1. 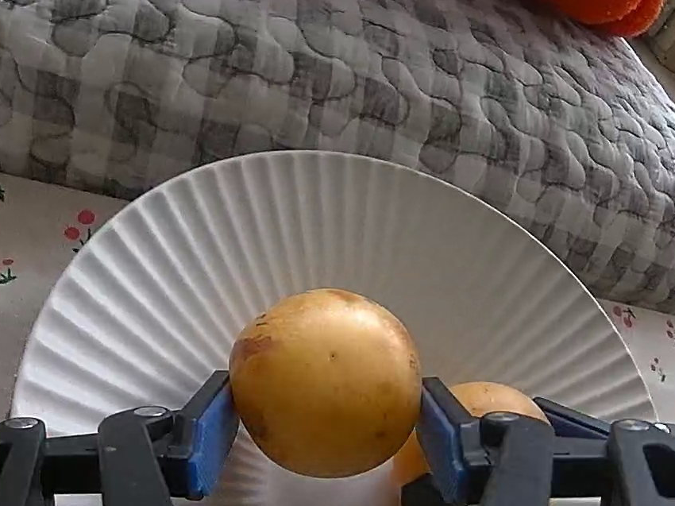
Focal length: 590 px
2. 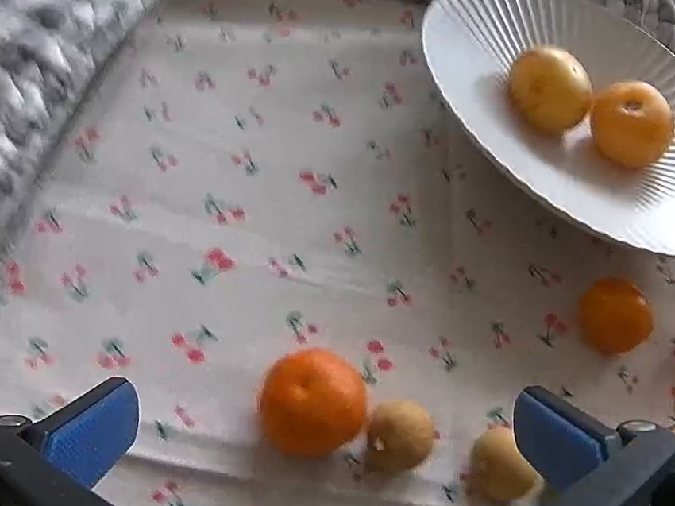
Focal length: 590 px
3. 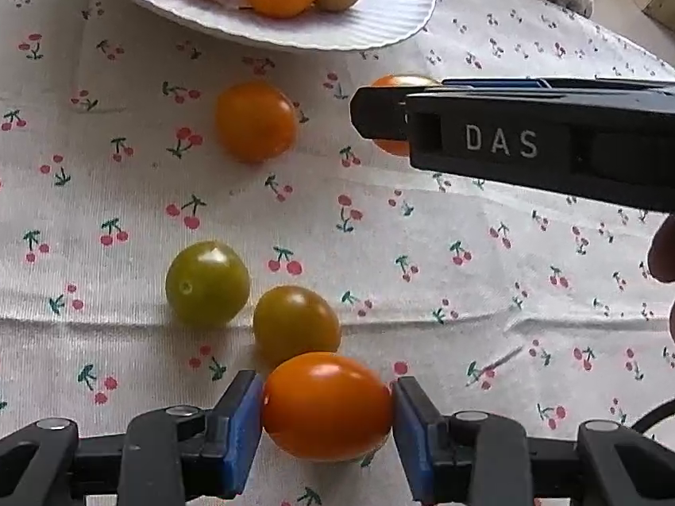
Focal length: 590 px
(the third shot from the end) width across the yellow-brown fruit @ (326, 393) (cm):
4.4
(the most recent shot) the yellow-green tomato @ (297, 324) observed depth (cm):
19.6
